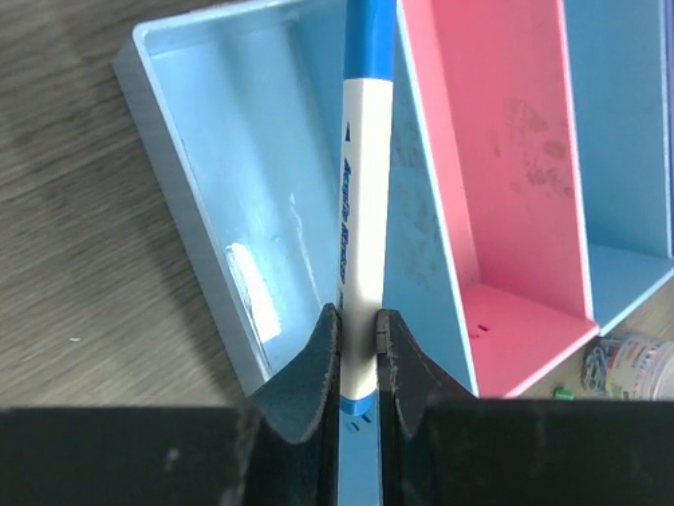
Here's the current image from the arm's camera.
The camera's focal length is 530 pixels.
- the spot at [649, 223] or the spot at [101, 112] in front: The spot at [101, 112]
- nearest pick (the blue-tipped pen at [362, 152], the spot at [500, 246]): The blue-tipped pen at [362, 152]
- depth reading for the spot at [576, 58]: 0.264 metres
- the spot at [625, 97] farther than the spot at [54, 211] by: 0.068 metres
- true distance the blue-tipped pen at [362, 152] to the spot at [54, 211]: 0.117 metres
